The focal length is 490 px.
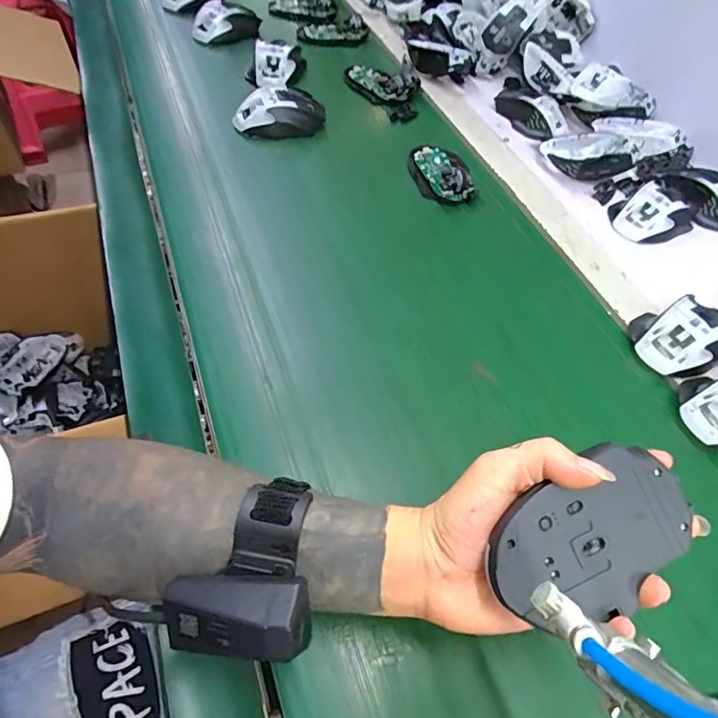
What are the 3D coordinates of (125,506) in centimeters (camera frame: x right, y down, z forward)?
(-12.6, 8.0, 26.3)

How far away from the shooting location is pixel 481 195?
0.59m

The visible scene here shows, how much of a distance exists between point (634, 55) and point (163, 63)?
0.70 metres

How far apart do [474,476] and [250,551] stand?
0.13 meters

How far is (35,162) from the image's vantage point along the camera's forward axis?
166.4 centimetres

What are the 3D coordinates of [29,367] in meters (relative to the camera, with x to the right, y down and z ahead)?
(-0.523, 0.014, 0.773)

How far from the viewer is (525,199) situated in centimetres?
59.1

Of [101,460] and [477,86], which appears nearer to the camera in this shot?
[101,460]

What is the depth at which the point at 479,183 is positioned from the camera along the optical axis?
0.61 metres

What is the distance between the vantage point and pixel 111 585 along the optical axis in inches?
10.61

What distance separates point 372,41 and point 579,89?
36.5 cm

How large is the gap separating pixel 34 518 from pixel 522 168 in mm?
629

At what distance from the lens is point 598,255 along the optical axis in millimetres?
541

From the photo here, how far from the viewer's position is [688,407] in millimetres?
420

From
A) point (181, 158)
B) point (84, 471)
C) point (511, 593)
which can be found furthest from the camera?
point (181, 158)

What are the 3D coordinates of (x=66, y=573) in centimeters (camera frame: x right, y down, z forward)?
(-16.5, 12.1, 27.4)

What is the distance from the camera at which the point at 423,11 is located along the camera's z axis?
0.87 m

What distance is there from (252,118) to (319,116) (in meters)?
0.09

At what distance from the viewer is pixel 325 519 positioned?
27.2 centimetres

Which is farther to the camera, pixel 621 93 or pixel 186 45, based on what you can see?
pixel 186 45

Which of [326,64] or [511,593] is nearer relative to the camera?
[511,593]

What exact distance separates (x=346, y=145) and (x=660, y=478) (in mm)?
529

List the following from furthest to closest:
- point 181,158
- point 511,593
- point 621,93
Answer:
point 621,93 > point 181,158 > point 511,593
